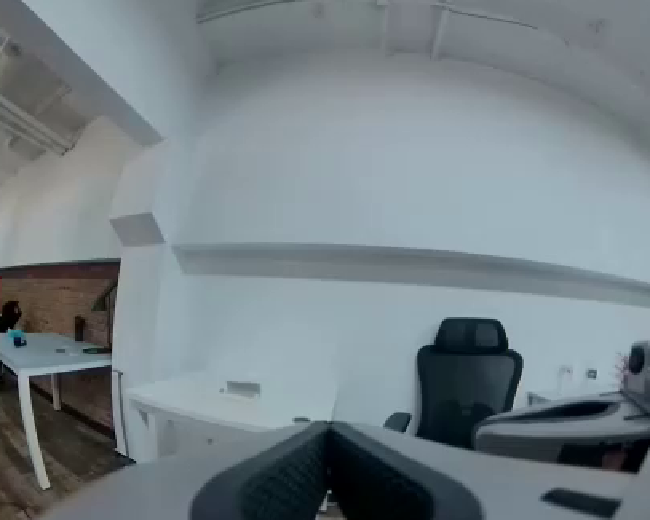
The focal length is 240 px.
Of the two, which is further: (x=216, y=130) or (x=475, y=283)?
(x=216, y=130)

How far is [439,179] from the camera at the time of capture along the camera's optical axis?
4.077 feet

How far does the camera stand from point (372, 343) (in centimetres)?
120.1

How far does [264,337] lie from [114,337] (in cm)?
101.3

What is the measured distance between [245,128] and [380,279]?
4.215ft

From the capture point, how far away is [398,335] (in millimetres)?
1197

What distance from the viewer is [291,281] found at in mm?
1342

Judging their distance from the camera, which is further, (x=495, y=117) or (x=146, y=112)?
(x=495, y=117)

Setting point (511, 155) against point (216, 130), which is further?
point (216, 130)

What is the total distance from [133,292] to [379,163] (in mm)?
1629

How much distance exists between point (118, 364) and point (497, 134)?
9.165 feet

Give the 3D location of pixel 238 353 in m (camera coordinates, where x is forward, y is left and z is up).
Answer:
(1.264, 0.500, -0.522)

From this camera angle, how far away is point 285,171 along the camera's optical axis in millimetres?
1348

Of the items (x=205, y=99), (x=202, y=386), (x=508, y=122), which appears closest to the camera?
(x=202, y=386)

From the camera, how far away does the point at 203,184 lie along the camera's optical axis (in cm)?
140.5

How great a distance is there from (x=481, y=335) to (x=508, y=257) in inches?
17.75

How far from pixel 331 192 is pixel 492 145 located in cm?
105.8

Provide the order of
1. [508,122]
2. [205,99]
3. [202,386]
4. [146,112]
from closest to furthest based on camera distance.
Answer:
[202,386] → [146,112] → [508,122] → [205,99]

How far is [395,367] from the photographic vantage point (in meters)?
1.15

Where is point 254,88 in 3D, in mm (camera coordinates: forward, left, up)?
(1586, 503, 1256)

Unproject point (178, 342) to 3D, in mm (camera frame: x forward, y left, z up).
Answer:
(1317, 927, -484)

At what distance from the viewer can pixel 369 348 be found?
1.20 m

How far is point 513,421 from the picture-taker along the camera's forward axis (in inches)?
3.75
